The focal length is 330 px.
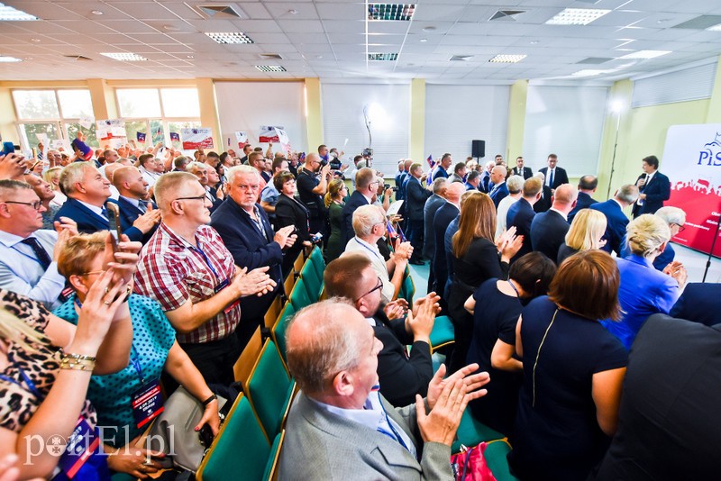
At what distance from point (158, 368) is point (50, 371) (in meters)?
0.52

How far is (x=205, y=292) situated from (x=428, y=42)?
6.48m

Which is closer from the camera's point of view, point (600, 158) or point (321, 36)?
point (321, 36)

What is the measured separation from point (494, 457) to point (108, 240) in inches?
73.2

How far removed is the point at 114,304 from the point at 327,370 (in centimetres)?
66

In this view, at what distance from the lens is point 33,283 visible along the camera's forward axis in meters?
1.91

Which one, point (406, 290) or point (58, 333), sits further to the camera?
point (406, 290)

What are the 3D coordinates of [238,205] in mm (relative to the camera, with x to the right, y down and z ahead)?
(-894, -254, 2428)

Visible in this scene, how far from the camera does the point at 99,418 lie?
4.04 feet

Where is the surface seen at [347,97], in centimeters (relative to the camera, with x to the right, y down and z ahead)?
(-42, -455, 1055)

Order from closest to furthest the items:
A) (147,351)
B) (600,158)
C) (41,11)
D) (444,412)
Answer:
(444,412), (147,351), (41,11), (600,158)

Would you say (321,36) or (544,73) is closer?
(321,36)

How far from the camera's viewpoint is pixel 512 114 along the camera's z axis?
35.3ft

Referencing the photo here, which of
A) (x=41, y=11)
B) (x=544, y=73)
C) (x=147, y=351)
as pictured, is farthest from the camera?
(x=544, y=73)

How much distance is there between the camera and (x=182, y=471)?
1265mm

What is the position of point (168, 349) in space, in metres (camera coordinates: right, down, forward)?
(-0.84, 0.48, 1.45)

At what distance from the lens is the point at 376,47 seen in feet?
21.9

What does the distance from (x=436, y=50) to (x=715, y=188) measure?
5.83 meters

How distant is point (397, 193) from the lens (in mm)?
8781

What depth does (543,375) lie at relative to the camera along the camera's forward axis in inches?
52.8

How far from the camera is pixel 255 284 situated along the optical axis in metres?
1.79

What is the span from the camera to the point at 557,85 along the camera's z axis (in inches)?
422

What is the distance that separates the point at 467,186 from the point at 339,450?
5103mm
